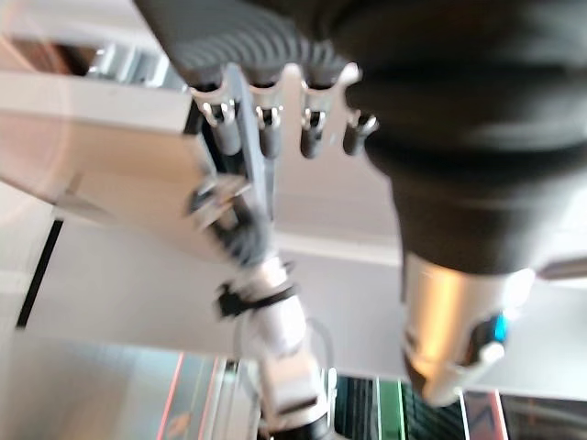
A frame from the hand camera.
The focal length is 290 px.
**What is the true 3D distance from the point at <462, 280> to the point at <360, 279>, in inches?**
approx. 33.7 in

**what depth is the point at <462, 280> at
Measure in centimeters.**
approx. 8.9 cm

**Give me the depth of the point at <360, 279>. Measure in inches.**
approx. 36.4 in

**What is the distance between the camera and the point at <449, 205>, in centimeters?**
approx. 7.1 cm

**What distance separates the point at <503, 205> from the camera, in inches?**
approx. 2.6 in

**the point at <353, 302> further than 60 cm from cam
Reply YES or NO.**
YES

